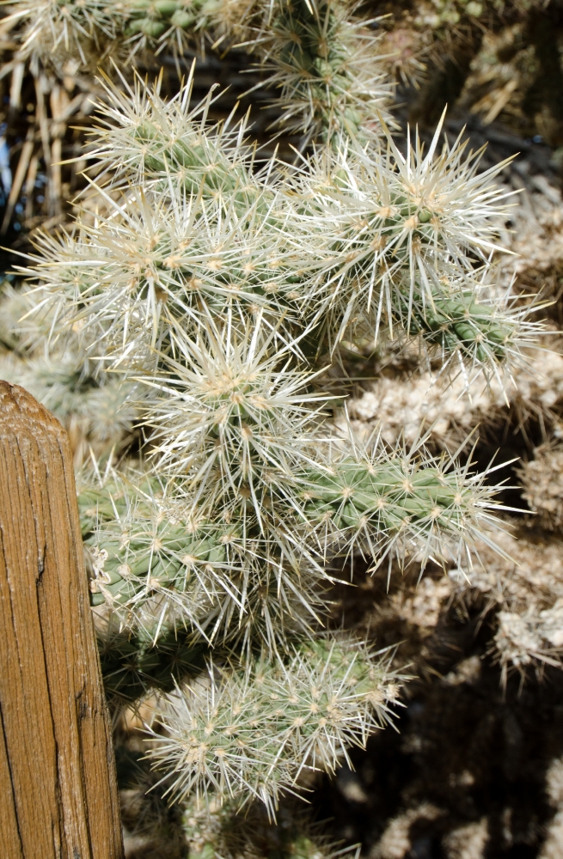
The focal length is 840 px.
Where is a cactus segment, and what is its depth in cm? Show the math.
Pixel: (273, 721)
Endpoints: (155, 765), (399, 678)
Apparent size = sqrt((399 - 155)^2 + (765 - 678)^2) = 259 px
True size: about 13.8 cm
Depth = focal length * true size / apparent size = 840 * 13.8 / 259 = 44.8 cm
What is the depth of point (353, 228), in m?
0.39
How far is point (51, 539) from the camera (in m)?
0.36
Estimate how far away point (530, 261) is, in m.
0.56
